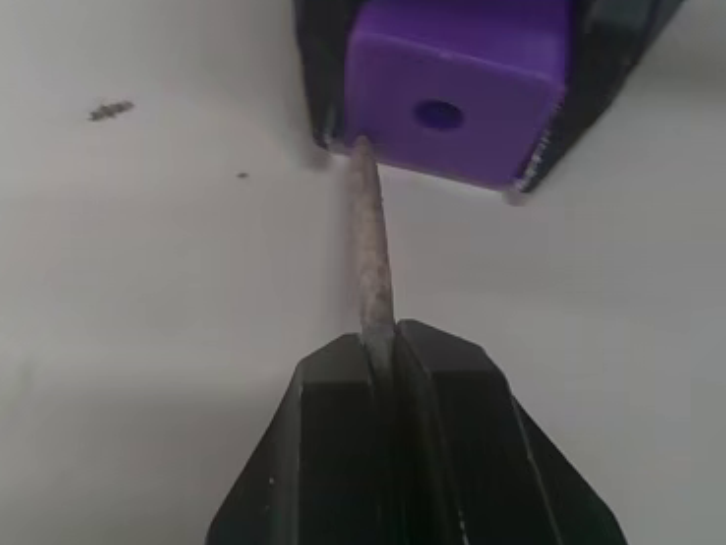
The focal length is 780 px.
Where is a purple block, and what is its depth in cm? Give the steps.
Location: (459, 44)
Opposite edges: (358, 14), (564, 64)
Span in the image = √((564 - 358)² + (64 - 14)²) = 212 px
Actual span ≈ 2.7 cm
Distance from the camera = focal length × actual span / span in the image = 780 × 2.7 / 212 = 9.9 cm
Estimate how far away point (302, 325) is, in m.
0.113
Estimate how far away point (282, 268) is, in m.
0.117
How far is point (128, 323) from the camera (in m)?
0.114
